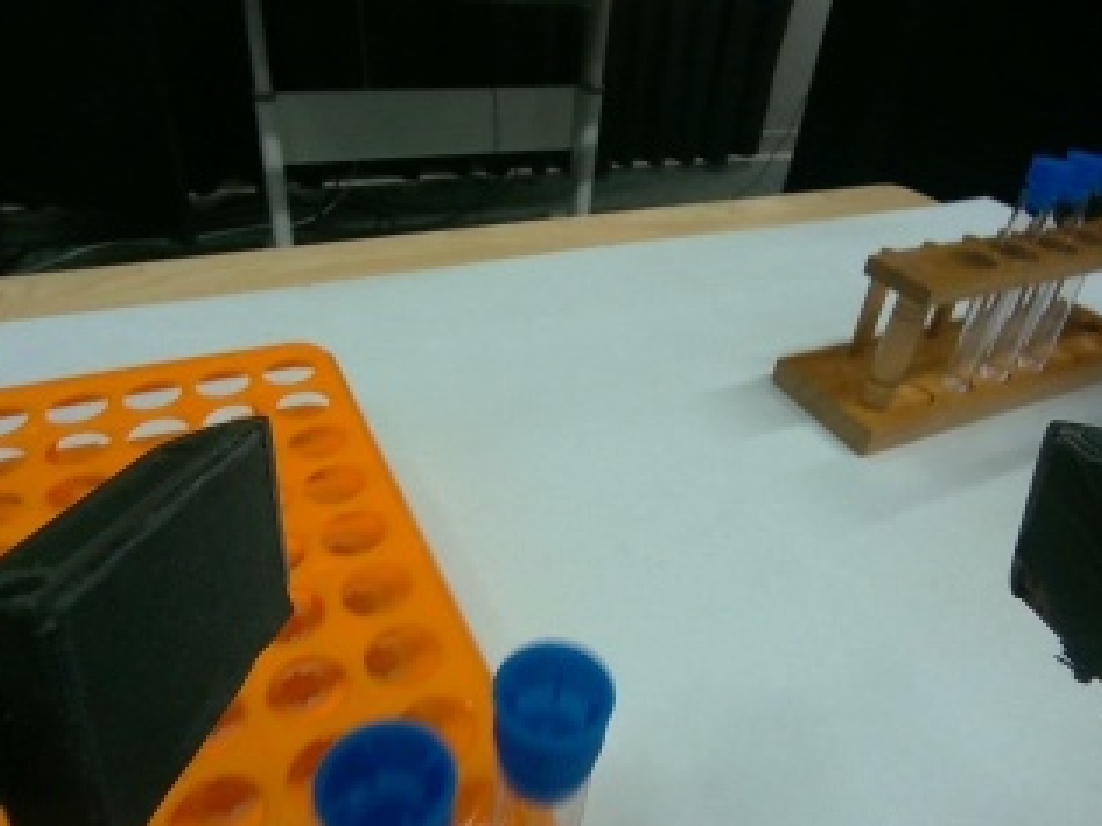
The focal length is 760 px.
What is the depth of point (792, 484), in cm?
33.0
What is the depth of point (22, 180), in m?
1.694
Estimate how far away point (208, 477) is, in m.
0.074
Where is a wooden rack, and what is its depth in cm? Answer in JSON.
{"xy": [869, 386], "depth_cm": 35.2}
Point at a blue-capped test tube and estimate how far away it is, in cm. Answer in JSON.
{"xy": [1026, 211], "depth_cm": 33.8}
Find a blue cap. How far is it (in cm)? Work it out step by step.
Position in the image: (554, 684)
Edge pixels: (495, 721), (606, 721)
Size in pixels = 606 - 495 = 111 px
Actual size ≈ 1.4 cm
Distance from the camera = focal length × actual size / size in pixels = 760 × 1.4 / 111 = 9.6 cm
